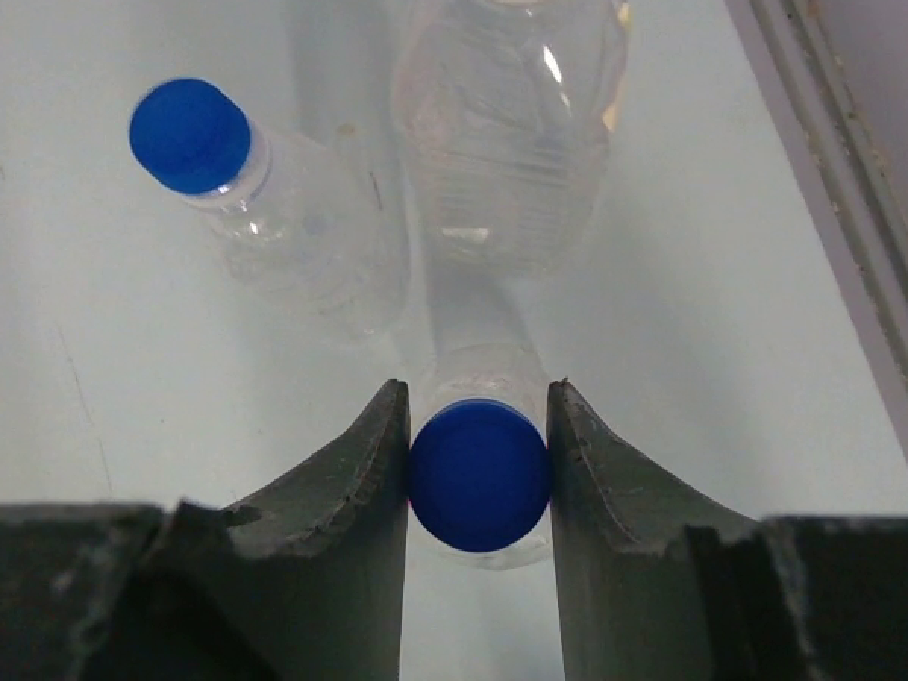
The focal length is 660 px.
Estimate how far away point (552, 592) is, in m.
0.345
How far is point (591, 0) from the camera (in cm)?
18.7
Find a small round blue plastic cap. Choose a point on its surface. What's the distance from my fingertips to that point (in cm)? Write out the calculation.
Where the fingertips would meet: pixel (481, 396), depth ≈ 14.9 cm
Small round blue plastic cap: pixel (191, 131), depth ≈ 17.4 cm
Forward = object depth - fingertip depth = 17.4 - 14.9 = 2.5 cm
Right of the fingertips ≈ -7.8 cm
Down from the fingertips ≈ -6.8 cm
Distance = √(forward² + right² + down²) = √(2.5² + (-7.8)² + (-6.8)²) = 10.6 cm
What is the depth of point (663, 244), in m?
0.384
